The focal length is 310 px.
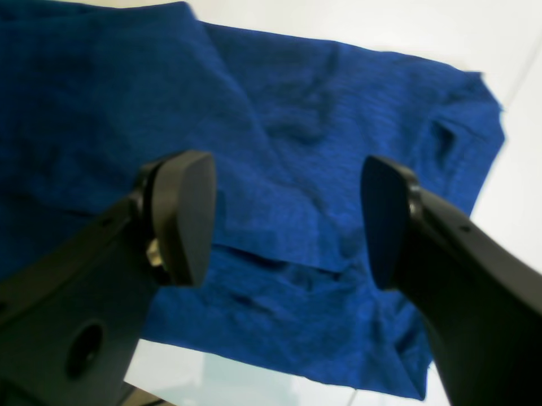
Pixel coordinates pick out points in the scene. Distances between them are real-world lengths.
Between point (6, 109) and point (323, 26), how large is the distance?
0.228m

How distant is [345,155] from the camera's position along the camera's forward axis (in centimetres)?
20.5

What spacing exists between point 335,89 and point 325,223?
3.51 inches

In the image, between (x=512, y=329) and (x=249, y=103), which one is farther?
(x=249, y=103)

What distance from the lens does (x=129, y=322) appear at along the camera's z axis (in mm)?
80

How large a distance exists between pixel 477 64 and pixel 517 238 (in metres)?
0.119

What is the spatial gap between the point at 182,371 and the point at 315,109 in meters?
0.211

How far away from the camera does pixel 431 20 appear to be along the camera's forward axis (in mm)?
195

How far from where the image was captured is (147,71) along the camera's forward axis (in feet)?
0.694

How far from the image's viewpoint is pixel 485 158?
19.8 centimetres

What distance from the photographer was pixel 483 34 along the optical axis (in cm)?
19.3

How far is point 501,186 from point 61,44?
313 millimetres

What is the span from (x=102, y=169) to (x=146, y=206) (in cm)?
16.2

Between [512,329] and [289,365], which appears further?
[289,365]

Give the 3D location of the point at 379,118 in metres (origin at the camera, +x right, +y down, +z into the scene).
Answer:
(0.071, -0.056, 0.201)

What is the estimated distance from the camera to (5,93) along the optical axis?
0.736ft

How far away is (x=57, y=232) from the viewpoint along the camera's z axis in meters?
0.227

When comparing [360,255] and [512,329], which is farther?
[360,255]

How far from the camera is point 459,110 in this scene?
19.6 centimetres

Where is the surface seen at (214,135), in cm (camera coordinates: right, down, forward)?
(-3.7, -4.6, 21.0)

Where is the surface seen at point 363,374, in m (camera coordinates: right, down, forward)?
(0.065, 0.120, 0.213)
